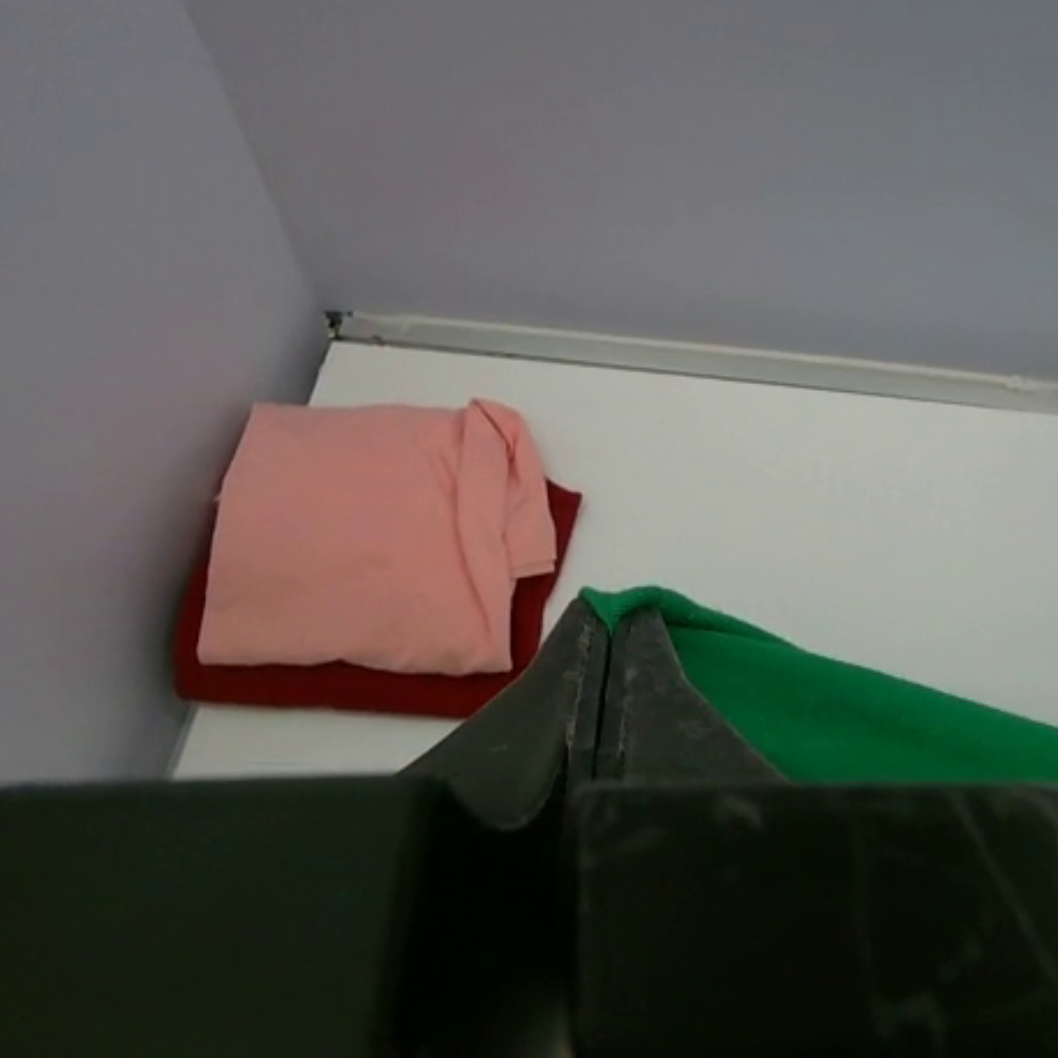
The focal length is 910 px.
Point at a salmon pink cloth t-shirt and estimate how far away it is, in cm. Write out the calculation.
Location: (380, 532)
Edge pixels: (215, 527), (552, 540)
Size in pixels = √((552 − 215)² + (540 − 527)²) = 337 px
Real size ≈ 23.1 cm
Distance from the camera = focal length × real size ÷ size in pixels = 910 × 23.1 ÷ 337 = 62.4 cm
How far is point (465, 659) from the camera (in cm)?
60.3
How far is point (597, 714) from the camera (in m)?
0.10
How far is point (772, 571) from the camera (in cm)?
67.9
